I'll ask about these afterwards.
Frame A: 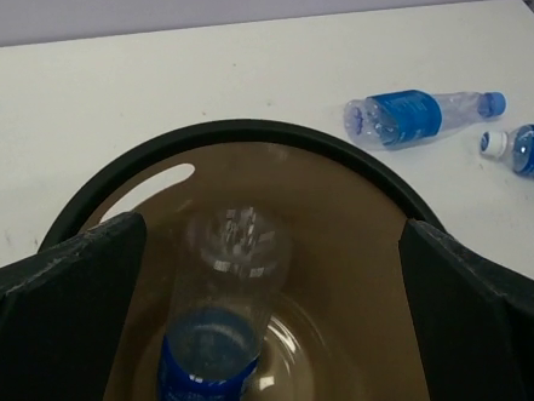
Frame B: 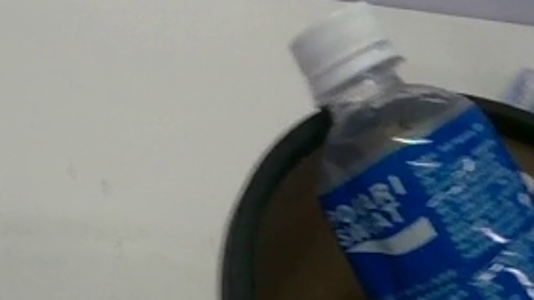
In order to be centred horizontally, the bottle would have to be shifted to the left.
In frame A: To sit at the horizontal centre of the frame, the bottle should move left.
